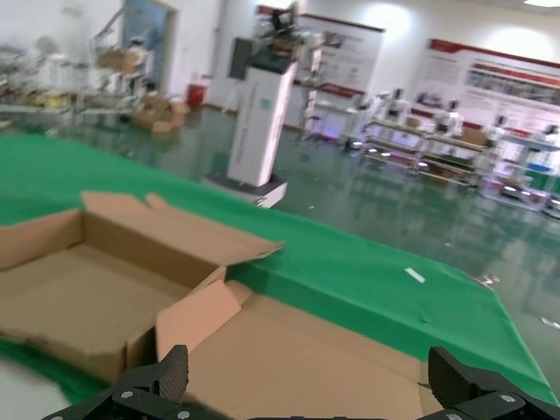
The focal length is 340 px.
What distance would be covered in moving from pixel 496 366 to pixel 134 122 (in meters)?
5.31

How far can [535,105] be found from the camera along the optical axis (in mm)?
5407

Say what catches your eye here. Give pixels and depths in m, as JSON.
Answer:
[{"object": "empty box", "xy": [80, 289], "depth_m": 0.414}, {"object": "lid", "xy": [350, 350], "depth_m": 0.417}]

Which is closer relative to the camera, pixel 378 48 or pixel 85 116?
pixel 85 116

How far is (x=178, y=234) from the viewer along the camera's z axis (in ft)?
1.90

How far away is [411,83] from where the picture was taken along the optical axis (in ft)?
19.01

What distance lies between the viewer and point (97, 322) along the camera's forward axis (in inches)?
14.66

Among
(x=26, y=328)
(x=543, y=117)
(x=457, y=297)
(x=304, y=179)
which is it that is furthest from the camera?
(x=543, y=117)

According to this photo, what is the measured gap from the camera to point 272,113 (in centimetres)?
241.2

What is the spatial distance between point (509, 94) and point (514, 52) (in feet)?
2.15

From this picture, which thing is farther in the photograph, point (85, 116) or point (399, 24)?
point (399, 24)

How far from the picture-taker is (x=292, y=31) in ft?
7.62

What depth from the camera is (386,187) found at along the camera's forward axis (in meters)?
4.59

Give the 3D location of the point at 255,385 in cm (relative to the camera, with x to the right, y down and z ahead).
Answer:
(-2.4, 16.0, 31.6)

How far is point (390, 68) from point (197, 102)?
142.13 inches

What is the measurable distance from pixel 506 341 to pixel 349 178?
4107 mm

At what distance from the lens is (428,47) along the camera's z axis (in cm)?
555.7

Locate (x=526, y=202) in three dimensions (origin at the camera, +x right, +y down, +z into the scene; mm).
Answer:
(3797, -150, 5269)
